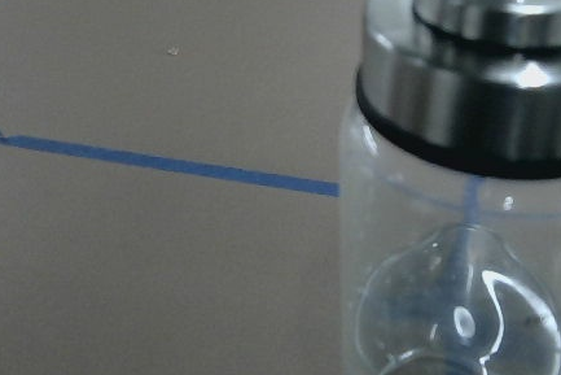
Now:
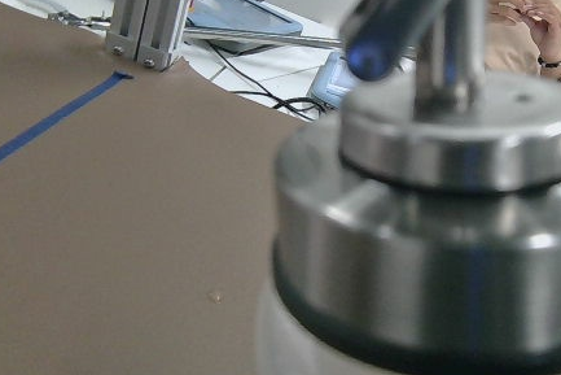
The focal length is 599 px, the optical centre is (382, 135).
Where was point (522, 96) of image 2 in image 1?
moved
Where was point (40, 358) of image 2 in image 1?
[20, 100]
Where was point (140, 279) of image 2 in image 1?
[111, 48]
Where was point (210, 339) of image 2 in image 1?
[168, 76]
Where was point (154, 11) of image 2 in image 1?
out of view
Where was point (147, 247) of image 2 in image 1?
[120, 29]
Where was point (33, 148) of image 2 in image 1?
out of view
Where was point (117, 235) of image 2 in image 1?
[94, 25]
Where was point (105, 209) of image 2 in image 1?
[86, 12]
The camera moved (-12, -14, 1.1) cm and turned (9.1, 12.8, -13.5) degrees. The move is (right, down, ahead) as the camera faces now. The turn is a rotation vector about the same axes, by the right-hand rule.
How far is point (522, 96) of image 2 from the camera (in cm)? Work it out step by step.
Match in image 1: it moved, so can't triangulate
Estimated depth ≈ 21.7 cm
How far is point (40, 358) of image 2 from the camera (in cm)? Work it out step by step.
Match in image 1: (20, 100)
Lens distortion: small
Corrected for the turn = (20, 100) rotated by (-9.1, -12.8, 13.5) degrees = (-178, 81)
Shift in y = 81 - 358 = -277 px
Pixels from centre = 81 - 135 = -54 px
Depth = (focal length * move down - pixels from centre * move ahead) / shift = (599 * (-14) - (-54) * 1.1) / (-277) = (-8386 - (-59.4)) / (-277) = -8326.6 / (-277) = 30.1 cm
